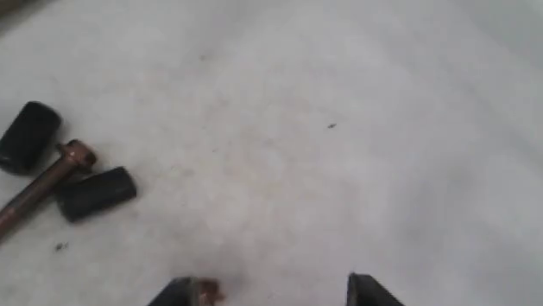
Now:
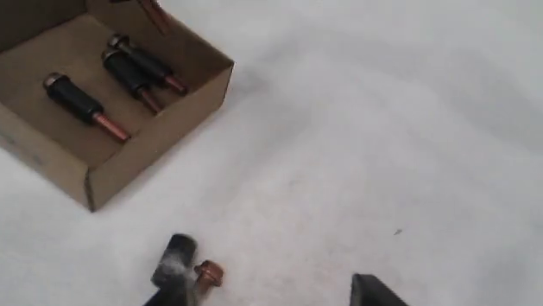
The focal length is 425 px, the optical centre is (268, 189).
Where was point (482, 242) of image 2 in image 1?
[475, 102]
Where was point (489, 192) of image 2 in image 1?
[491, 40]
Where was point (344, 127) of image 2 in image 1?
out of view
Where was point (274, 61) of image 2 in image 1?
out of view
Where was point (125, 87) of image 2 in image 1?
out of view
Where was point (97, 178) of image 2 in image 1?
out of view
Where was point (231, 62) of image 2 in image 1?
out of view
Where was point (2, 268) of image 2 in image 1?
out of view
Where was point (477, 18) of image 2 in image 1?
out of view
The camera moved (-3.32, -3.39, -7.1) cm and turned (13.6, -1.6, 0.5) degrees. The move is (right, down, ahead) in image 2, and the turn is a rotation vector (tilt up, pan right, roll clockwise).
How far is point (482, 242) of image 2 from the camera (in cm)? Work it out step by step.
Same point in image 1: (475, 102)
Lens distortion: small
With the camera's turn undone = (475, 102) rotated by (-13.6, 1.6, -0.5) degrees = (485, 202)
Shift in y = 202 - 242 = -40 px
Pixels from centre = 202 - 189 = 13 px
Depth = (focal length × move down - pixels from centre × move ahead) / shift = (425 × (-3.39) - 13 × (-7.1)) / (-40) = (-1440.75 - (-92.3)) / (-40) = -1348.45 / (-40) = 33.7 cm
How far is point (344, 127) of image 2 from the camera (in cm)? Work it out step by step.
Same point in image 1: out of view, so can't triangulate
Depth ≈ 37.2 cm
